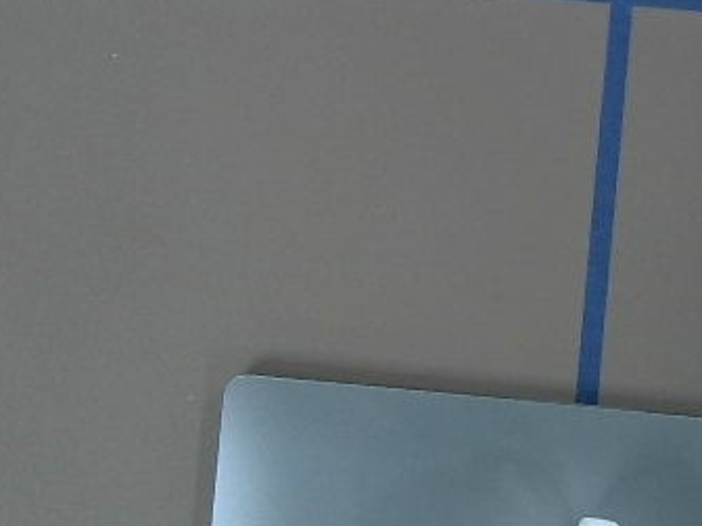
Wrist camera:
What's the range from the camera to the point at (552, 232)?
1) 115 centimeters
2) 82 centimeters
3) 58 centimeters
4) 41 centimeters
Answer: 4) 41 centimeters
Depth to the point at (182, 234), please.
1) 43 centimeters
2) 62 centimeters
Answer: 1) 43 centimeters
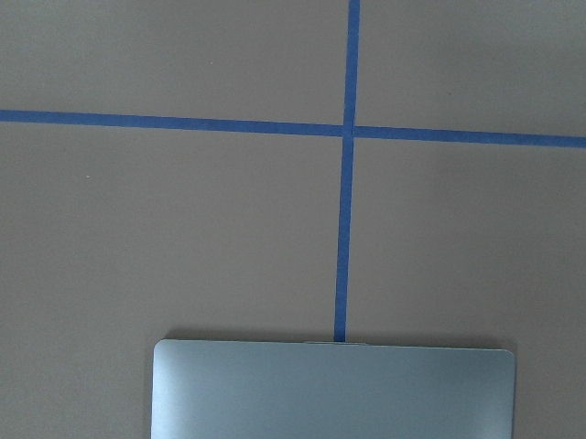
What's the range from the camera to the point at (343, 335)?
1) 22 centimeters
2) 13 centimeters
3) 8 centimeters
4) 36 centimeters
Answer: 4) 36 centimeters
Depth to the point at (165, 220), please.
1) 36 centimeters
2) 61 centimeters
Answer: 1) 36 centimeters
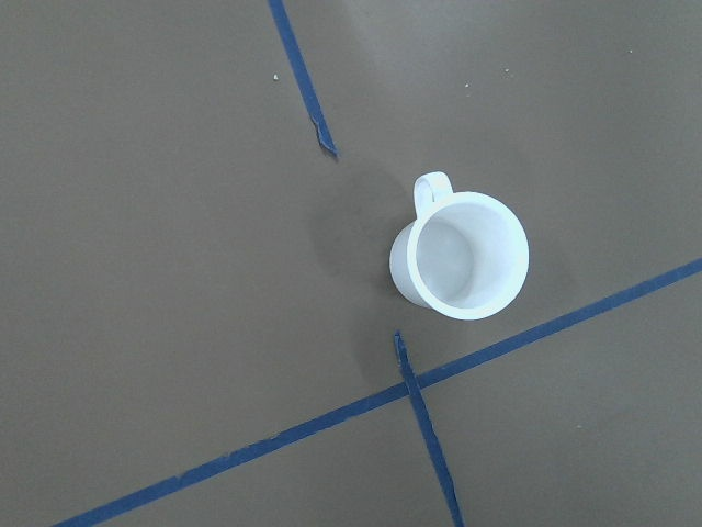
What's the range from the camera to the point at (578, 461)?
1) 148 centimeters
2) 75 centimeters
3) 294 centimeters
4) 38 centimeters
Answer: 4) 38 centimeters
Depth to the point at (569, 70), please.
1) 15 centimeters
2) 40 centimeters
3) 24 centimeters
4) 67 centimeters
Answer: 2) 40 centimeters
